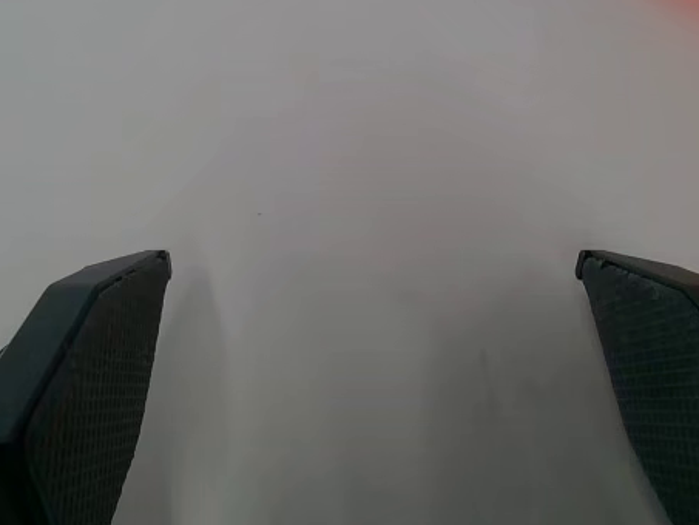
Along the camera's viewing axis, the surface at column 264, row 448 is 10 centimeters out.
Along the camera's viewing axis, the surface at column 476, row 477 is 9 centimeters out.
Along the camera's viewing axis, the surface at column 182, row 518 is 9 centimeters out.
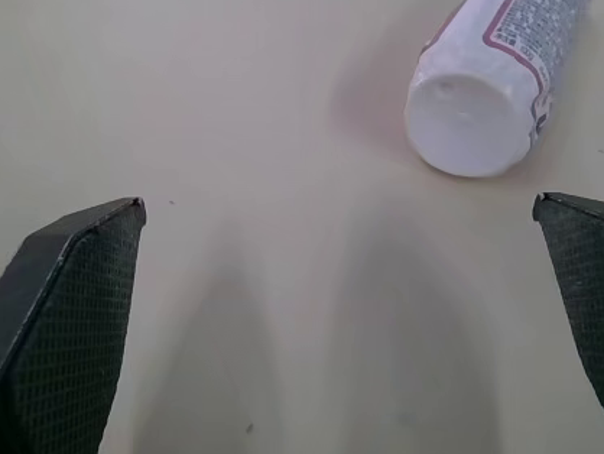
Along the camera's viewing axis, the surface at column 265, row 451 is 10 centimeters out.
Along the camera's viewing axis, the surface at column 428, row 344 is 12 centimeters out.
Along the camera's viewing axis, the surface at column 422, row 258 is 14 centimeters out.
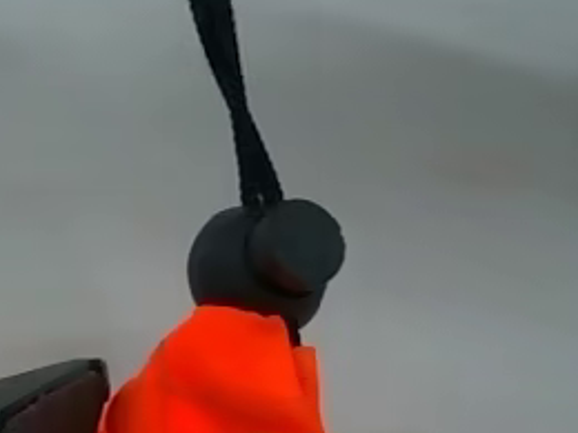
Along the camera's viewing axis, the surface at column 490, row 87 is 23 centimeters out.
Along the camera's viewing axis, the surface at column 227, row 272 is 10 centimeters out.
Along the camera's viewing axis, the surface at column 212, row 269 is 10 centimeters out.
